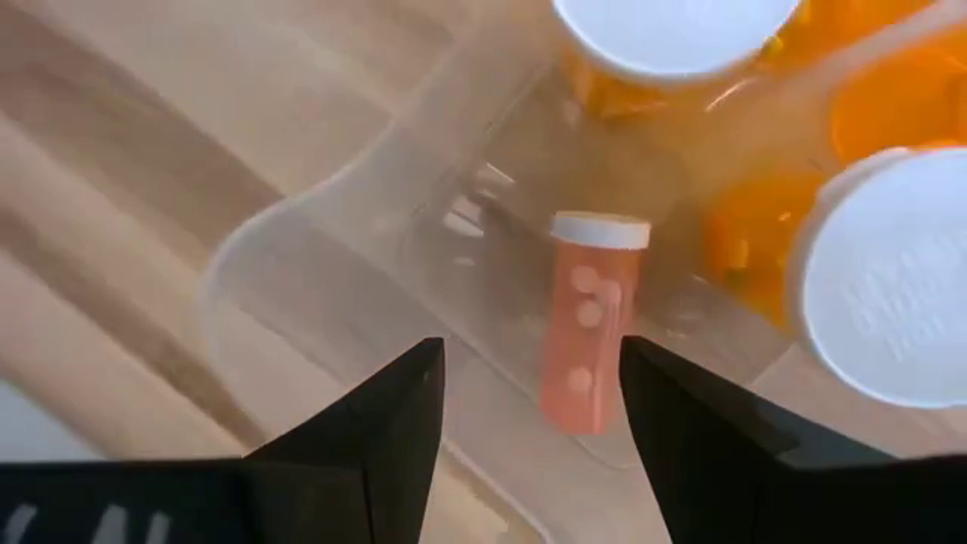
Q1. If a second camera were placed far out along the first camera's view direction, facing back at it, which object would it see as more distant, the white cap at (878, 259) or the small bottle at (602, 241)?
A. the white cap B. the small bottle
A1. A

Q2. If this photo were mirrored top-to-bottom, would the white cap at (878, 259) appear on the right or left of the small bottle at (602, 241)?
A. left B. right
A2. B

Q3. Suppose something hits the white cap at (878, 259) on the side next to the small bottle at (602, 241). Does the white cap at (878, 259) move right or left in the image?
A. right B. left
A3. A

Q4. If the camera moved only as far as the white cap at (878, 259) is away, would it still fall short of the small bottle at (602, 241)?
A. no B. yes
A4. B

